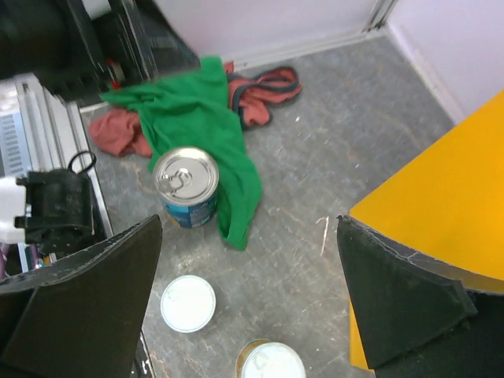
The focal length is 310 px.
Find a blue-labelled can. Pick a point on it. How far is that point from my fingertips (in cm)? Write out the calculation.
Where the fingertips would meet: at (248, 224), depth ≈ 14.9 cm
Blue-labelled can: at (186, 172), depth ≈ 40.7 cm
Forward = object depth - fingertip depth = 40.7 - 14.9 = 25.8 cm
Right of the fingertips ≈ -8.5 cm
Down from the fingertips ≈ -3.9 cm
Distance = sqrt(forward^2 + right^2 + down^2) = sqrt(25.8^2 + (-8.5)^2 + (-3.9)^2) = 27.4 cm
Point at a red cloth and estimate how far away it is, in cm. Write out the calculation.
Location: (116, 131)
Edges: (97, 146), (140, 129)
Apparent span = sqrt((140 - 97)^2 + (146 - 129)^2) = 46 px
True span ≈ 7.5 cm
Distance = focal length * true span / apparent span = 310 * 7.5 / 46 = 50.5 cm
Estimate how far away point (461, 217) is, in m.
0.276
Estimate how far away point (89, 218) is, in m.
0.363
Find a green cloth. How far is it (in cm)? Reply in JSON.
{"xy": [183, 109], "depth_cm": 50.7}
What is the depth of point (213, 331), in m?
0.435
